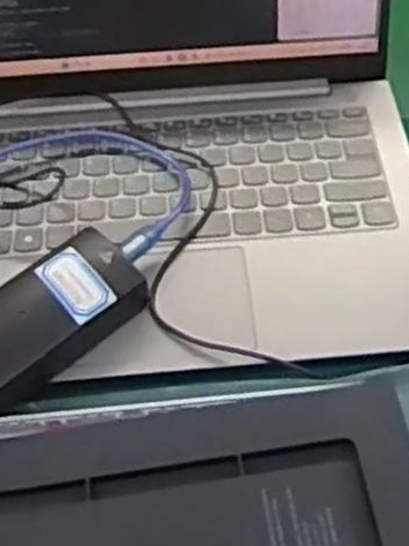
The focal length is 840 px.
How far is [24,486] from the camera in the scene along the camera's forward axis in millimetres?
427

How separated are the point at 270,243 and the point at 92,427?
152mm

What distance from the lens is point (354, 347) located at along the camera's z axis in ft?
1.525

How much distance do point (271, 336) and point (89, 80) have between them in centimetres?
23.3

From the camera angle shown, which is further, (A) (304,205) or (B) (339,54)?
(B) (339,54)

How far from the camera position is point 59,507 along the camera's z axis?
0.423 metres

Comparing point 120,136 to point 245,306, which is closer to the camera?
point 245,306

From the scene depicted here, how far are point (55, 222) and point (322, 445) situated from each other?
0.699 feet

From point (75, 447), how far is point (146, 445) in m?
0.037

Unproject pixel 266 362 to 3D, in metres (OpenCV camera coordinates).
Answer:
(0.034, 0.049, 0.464)

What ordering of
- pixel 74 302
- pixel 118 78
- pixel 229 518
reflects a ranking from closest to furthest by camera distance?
pixel 229 518
pixel 74 302
pixel 118 78

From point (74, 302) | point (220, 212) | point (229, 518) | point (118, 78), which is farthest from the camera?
point (118, 78)

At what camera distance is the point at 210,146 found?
551 mm

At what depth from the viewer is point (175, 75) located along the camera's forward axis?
0.579m

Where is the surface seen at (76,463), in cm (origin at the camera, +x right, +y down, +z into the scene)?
(-6.4, 9.5, 43.0)

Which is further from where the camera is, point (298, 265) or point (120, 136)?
point (120, 136)

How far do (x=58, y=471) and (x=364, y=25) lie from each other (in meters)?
0.354

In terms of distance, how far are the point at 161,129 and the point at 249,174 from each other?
71 millimetres

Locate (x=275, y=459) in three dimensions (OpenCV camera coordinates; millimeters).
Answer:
(36, 92, 425)

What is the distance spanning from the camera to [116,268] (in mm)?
464

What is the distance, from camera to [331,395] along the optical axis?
445 millimetres

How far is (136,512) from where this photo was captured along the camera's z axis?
1.369ft

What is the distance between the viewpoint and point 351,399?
44.2cm
